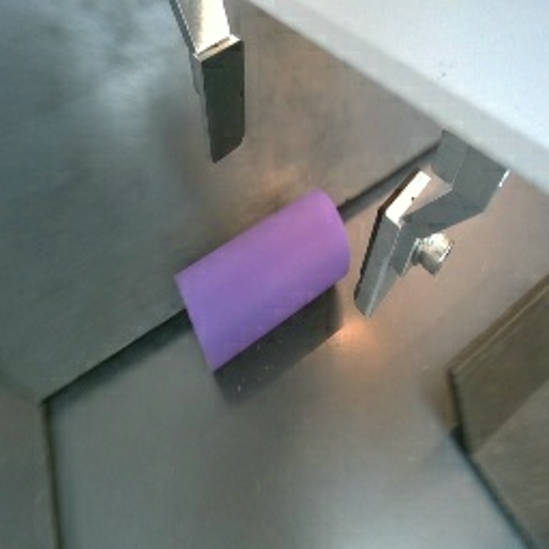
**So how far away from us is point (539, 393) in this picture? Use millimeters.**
Depth: 188mm.

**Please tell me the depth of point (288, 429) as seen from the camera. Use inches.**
Its depth is about 7.7in.

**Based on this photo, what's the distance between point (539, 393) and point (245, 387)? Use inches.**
roughly 6.7in

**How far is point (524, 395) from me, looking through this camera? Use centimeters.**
Close to 18.6cm.

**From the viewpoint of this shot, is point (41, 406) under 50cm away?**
yes

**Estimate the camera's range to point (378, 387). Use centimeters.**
Estimated at 20.4cm.

